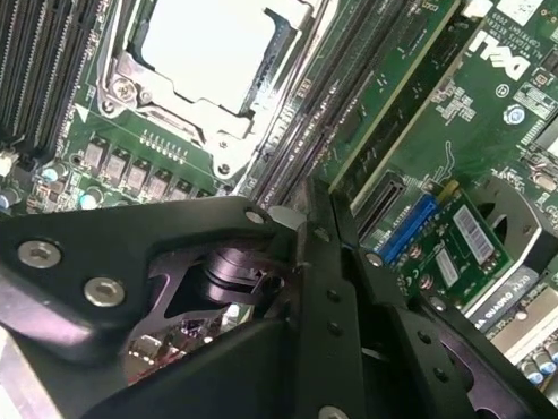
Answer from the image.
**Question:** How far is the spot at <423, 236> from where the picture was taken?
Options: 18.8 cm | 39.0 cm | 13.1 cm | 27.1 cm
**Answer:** 18.8 cm

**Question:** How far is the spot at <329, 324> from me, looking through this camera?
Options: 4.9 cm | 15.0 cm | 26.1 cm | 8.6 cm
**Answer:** 8.6 cm

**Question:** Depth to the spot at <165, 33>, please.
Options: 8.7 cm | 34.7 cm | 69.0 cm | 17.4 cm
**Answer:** 17.4 cm

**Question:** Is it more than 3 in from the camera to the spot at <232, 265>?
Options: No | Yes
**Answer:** Yes

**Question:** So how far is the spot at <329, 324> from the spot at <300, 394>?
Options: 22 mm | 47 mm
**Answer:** 22 mm

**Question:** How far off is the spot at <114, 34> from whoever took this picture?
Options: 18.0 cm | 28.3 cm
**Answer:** 18.0 cm

